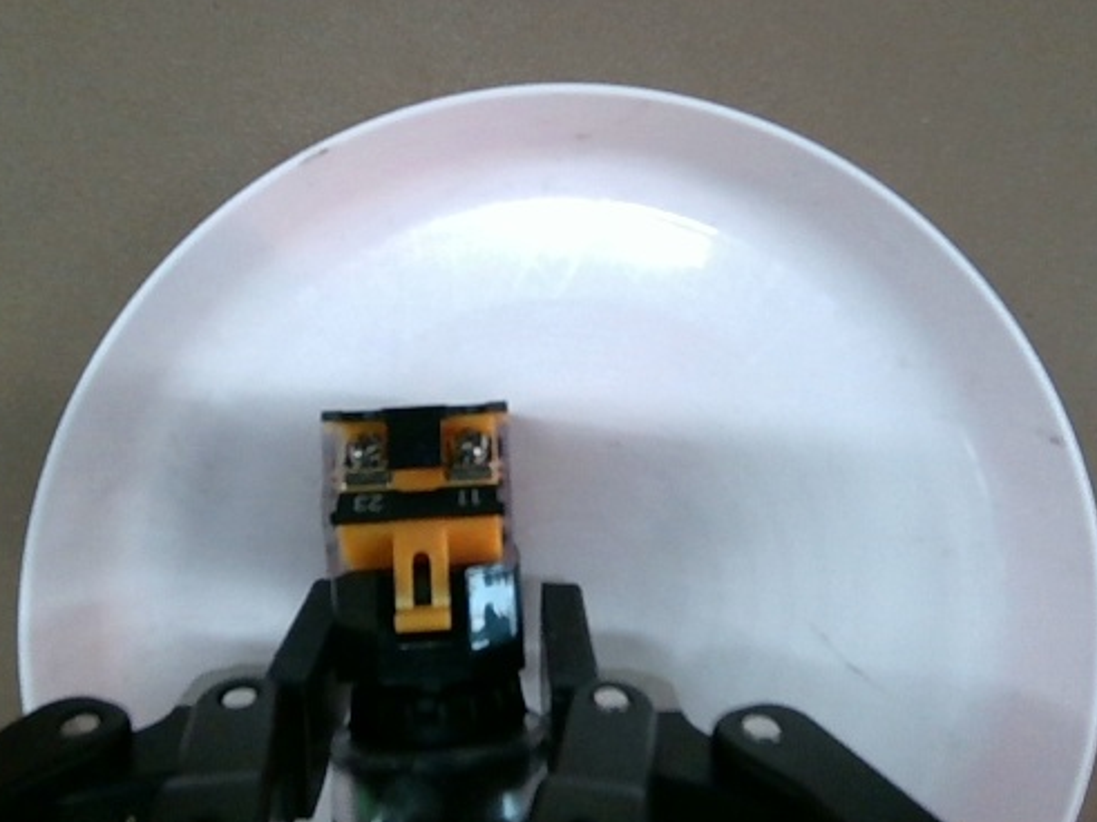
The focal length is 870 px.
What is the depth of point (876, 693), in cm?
15.5
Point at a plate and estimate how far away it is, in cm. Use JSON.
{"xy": [798, 463], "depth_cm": 15.5}
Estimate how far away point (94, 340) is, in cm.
16.4
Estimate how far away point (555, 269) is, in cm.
15.4
